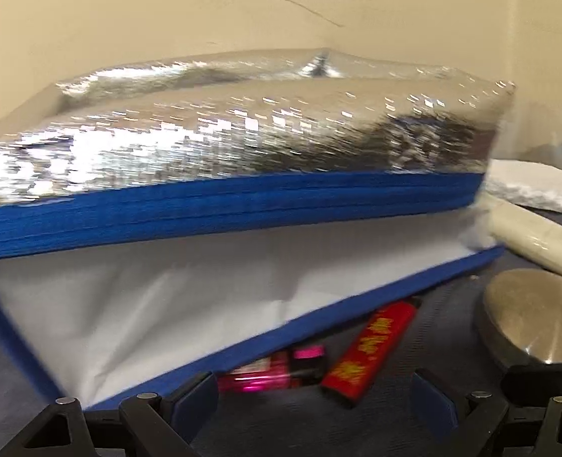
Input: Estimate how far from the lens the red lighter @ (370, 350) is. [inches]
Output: 6.5 inches
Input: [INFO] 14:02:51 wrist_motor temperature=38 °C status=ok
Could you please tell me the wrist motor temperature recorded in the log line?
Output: 38 °C
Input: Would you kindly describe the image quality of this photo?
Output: The photo is somewhat soft and grainy, with bright glare on the silver surface.
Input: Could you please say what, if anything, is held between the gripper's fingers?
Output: Nothing at all
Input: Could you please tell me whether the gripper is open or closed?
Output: The gripper is open.
